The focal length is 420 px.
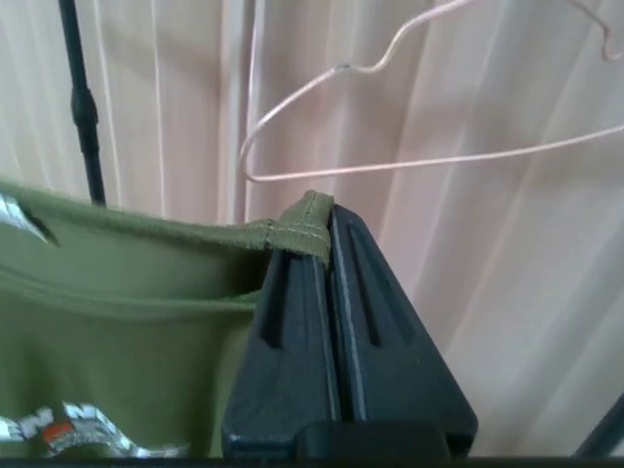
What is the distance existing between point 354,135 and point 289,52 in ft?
0.55

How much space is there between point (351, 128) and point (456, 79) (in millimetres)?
174

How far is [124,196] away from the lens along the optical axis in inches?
39.10

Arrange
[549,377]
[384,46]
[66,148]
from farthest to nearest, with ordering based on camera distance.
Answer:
[66,148] > [549,377] > [384,46]

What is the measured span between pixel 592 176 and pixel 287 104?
0.46 meters

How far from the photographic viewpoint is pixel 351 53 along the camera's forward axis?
0.64 meters

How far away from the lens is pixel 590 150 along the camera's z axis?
1.899 feet

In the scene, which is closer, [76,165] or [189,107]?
[189,107]

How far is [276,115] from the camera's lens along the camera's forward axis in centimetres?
73.5

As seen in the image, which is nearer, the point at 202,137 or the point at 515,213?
the point at 515,213

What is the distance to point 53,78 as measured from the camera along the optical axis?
90.6cm

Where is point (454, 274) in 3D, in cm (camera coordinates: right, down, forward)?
(25.0, 7.2, 75.5)

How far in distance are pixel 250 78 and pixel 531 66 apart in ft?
1.40

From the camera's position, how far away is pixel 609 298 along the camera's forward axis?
2.182 feet

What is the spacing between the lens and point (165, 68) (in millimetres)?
782

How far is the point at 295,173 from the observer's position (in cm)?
77.7

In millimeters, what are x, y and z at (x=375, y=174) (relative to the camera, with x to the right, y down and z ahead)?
(106, -99, 720)

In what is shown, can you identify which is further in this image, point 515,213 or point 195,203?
point 195,203

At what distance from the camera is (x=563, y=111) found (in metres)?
0.57

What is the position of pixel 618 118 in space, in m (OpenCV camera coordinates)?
(0.387, -0.146, 0.551)

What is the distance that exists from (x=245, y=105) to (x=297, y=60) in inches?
5.37

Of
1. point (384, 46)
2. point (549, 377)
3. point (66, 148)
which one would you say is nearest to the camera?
point (384, 46)

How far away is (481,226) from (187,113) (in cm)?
56.8
